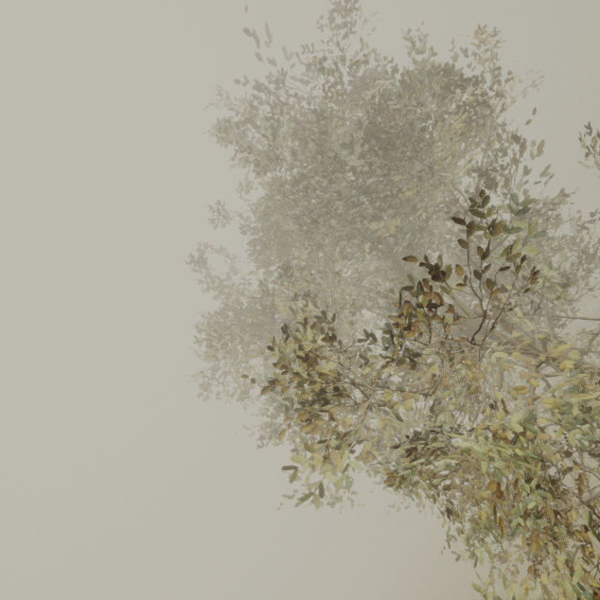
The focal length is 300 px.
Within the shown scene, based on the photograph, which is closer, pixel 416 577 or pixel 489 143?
pixel 489 143

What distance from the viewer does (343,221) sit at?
7070 mm

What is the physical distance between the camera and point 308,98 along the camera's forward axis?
6.24 meters

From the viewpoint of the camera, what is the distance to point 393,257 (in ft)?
25.0

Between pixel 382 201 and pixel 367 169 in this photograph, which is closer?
pixel 367 169

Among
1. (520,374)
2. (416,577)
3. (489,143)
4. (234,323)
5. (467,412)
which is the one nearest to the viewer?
(520,374)

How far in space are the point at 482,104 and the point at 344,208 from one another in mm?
3109

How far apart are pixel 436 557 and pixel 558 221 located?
3452cm

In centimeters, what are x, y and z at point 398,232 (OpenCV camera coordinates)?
(240, -165, 735)

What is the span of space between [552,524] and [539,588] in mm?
2259

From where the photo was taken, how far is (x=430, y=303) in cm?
316

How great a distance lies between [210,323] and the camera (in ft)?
27.0

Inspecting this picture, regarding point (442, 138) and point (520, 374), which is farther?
point (442, 138)

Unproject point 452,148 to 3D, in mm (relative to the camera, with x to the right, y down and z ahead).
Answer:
(2599, -2588, 5167)

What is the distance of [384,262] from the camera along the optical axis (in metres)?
7.68

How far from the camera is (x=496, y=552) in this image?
1874 cm

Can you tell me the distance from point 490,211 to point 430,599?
31.6 metres

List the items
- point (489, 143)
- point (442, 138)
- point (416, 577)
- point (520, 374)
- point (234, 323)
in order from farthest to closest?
point (416, 577) → point (234, 323) → point (489, 143) → point (442, 138) → point (520, 374)
